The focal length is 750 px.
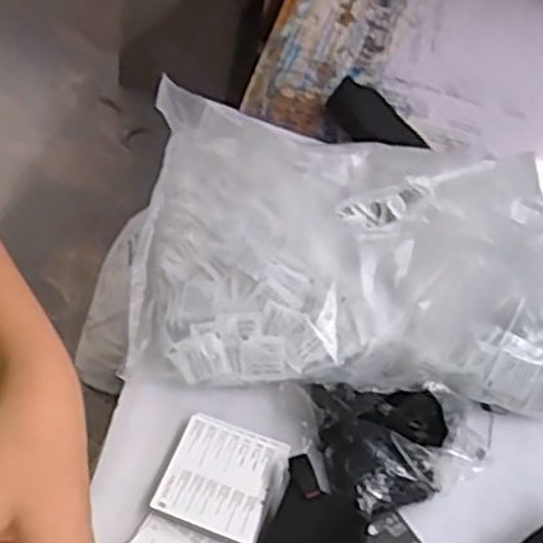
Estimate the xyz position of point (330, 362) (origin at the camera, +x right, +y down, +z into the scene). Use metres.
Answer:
(0.053, 0.084, 0.678)

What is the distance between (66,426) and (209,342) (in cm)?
37.0

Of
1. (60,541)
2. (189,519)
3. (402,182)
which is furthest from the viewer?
(402,182)

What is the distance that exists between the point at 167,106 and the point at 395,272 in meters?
0.33

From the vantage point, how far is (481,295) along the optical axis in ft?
2.38

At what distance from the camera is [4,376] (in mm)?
299

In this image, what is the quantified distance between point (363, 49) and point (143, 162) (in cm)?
98.9

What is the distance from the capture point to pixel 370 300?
694 mm

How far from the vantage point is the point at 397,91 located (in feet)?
3.81

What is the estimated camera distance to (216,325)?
0.67m

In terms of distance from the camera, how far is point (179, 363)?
0.67 m

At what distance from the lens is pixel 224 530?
574 millimetres

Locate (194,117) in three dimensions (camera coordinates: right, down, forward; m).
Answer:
(-0.087, -0.166, 0.852)

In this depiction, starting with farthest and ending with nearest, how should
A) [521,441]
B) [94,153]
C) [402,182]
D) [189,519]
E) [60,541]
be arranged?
1. [94,153]
2. [521,441]
3. [402,182]
4. [189,519]
5. [60,541]

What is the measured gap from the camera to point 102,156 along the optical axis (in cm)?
218.4

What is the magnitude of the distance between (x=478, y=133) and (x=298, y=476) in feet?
2.20

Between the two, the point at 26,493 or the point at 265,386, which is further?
the point at 265,386

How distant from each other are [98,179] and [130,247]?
2.391 feet

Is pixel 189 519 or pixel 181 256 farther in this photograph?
pixel 181 256

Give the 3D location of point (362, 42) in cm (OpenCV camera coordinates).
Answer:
(13.9, -35.4, 124.9)

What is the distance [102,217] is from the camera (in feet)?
6.81

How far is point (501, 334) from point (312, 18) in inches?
28.48

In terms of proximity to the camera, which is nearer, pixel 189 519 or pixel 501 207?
pixel 189 519
